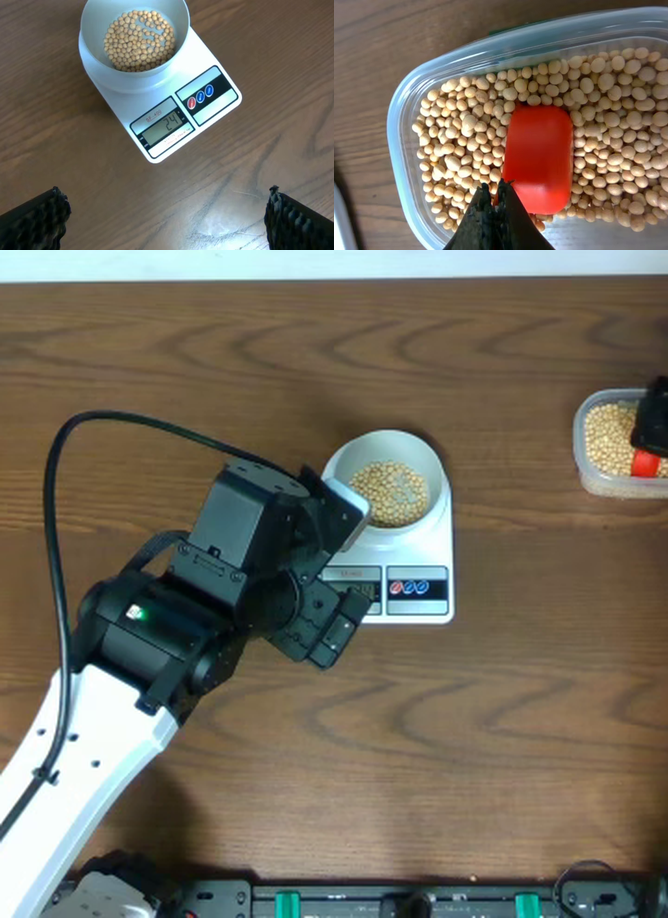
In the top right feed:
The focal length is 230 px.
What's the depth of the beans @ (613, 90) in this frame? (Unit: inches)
Roughly 4.5 in.

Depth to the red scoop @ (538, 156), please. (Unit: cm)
10.8 cm from the camera.

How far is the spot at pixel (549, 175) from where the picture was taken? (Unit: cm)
10.5 cm or so.

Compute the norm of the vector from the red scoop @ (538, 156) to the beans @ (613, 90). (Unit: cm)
I get 5.0 cm.

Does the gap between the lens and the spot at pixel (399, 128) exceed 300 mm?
no

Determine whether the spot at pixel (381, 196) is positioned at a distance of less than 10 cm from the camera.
no

